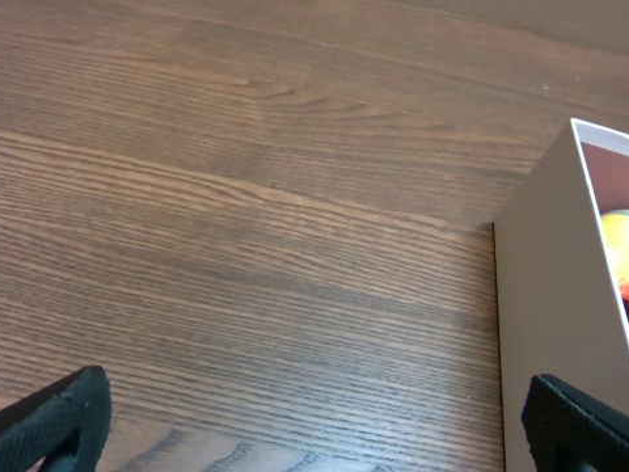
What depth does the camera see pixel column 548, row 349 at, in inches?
7.7 in

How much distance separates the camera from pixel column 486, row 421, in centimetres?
21.7 cm

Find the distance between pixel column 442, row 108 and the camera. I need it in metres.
0.393 m

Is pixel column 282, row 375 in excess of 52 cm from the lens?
no

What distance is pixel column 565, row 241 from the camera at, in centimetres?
20.7 cm

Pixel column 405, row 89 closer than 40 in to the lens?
yes

